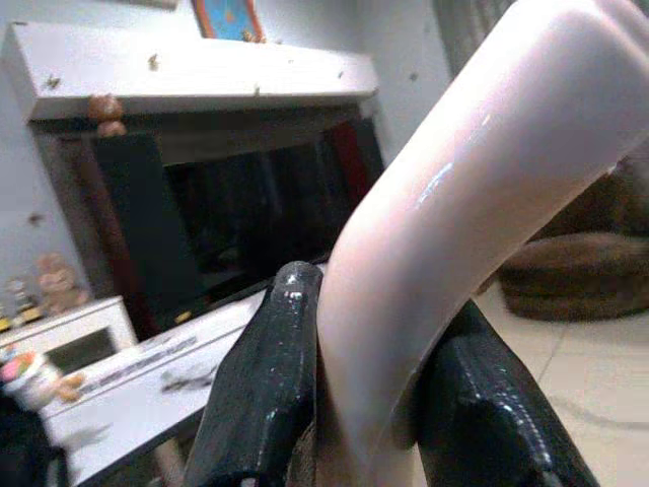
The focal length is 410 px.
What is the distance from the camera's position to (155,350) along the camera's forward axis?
105.7 cm

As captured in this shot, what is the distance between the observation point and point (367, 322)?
6.2cm

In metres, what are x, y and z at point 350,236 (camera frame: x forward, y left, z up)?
(0.068, -0.004, 0.000)

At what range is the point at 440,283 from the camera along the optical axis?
60mm

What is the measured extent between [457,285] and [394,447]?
1.20 inches

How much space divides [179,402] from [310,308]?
0.84 m

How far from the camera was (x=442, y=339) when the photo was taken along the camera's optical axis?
66 millimetres

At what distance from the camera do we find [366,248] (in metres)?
0.06

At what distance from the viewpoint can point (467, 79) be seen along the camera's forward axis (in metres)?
0.06

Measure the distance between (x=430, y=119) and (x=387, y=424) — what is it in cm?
4.9

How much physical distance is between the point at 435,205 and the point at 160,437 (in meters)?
0.79

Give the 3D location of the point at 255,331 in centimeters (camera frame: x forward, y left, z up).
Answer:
(6.5, 1.1, -1.5)

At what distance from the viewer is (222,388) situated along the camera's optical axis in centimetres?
5.8

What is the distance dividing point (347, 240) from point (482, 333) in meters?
0.03

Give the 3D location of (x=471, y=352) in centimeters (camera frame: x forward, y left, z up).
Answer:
(6.1, -2.2, -1.7)

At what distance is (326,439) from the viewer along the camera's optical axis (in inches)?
2.68

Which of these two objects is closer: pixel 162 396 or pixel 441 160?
pixel 441 160

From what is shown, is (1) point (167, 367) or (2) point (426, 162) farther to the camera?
(1) point (167, 367)

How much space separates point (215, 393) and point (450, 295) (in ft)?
0.12

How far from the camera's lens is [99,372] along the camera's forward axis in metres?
1.00
